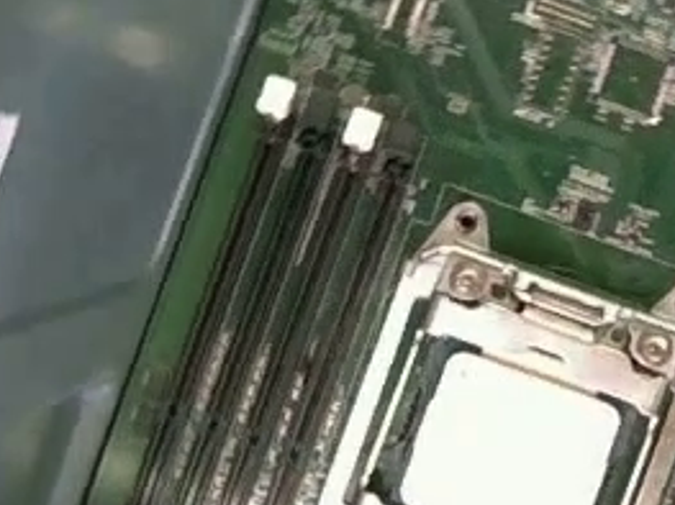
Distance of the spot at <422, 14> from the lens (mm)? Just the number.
239
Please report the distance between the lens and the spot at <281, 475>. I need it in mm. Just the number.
248
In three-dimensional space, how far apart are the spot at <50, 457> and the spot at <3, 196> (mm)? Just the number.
100
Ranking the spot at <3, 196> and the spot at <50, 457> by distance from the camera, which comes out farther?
spot at <50, 457>
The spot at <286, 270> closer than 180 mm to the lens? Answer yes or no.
no
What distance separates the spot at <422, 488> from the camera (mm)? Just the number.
239
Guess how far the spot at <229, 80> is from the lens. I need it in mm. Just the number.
241
